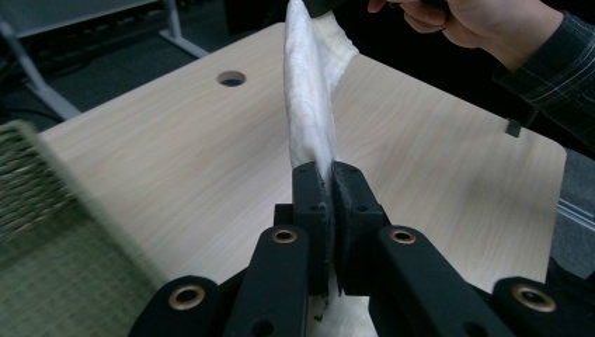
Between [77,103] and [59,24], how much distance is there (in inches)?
14.18

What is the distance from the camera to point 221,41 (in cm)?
191.6

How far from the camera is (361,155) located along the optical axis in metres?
0.437

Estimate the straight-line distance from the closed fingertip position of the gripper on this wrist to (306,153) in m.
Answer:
0.020

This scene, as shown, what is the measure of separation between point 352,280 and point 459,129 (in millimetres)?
495

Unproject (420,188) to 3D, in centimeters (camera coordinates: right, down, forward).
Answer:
(16.4, 2.7, 40.8)

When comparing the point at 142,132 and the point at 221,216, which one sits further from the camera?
the point at 142,132

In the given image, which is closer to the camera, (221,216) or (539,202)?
(221,216)

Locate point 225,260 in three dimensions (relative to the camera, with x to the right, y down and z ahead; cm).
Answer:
(-7.5, 9.5, 31.6)

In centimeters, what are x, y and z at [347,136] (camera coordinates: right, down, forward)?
(7.5, -4.8, 45.9)

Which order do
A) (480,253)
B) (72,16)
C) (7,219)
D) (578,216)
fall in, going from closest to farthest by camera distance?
(7,219), (480,253), (578,216), (72,16)

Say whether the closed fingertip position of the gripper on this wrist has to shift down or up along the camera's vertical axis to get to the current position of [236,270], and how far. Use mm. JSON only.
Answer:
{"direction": "down", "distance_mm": 96}

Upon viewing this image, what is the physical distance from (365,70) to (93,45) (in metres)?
1.835

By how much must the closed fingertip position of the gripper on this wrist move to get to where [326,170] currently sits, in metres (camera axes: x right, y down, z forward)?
(0.002, -0.007, 0.007)

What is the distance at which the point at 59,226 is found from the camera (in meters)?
0.314

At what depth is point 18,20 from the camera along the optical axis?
4.191 feet

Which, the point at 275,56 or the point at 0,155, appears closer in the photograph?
the point at 0,155

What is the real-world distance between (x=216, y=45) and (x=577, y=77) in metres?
1.899

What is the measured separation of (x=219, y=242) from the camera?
1.081 feet

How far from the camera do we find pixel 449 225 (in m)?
0.374

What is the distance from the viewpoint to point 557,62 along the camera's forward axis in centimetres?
27.3

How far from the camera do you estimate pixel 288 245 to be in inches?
2.73

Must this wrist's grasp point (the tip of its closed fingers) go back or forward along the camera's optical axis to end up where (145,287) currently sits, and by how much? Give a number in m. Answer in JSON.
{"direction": "forward", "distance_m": 0.172}

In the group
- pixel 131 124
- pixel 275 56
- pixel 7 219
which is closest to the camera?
pixel 7 219

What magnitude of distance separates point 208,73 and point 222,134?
6.10 inches

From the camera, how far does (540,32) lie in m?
0.268

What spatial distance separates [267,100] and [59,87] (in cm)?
153.5
